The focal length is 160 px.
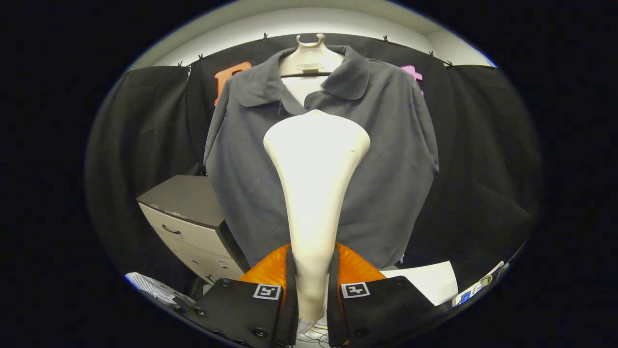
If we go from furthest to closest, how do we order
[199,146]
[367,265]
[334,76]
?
[199,146] → [334,76] → [367,265]

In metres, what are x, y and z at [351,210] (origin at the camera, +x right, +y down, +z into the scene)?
(0.066, 0.070, 0.257)

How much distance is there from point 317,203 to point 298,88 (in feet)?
0.708

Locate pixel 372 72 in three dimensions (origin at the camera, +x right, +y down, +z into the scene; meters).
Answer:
(0.102, -0.205, 0.194)

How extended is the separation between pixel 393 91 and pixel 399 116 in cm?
5.2

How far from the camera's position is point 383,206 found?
25.8 cm

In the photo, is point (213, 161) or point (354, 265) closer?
point (354, 265)

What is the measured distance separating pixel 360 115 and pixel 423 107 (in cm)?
13.1

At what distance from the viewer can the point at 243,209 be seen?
29.1 centimetres

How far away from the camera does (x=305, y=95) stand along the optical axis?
21.7 centimetres

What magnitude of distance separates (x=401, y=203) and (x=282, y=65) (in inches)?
14.71

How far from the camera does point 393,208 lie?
259mm

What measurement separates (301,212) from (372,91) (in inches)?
9.26

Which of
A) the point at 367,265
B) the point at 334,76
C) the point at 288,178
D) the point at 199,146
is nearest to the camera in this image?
the point at 367,265

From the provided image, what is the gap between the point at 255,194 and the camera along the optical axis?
267 mm

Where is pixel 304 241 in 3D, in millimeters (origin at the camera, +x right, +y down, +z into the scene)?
(-7, 57, 108)

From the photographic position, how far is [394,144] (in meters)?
0.228

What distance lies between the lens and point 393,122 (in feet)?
0.714

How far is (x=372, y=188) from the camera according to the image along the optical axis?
9.80 inches

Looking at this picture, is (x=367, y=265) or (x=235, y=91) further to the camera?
(x=235, y=91)

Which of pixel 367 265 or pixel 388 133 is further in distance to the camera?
pixel 388 133

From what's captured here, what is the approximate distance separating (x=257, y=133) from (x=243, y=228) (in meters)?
0.234

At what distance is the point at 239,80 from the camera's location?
222 mm
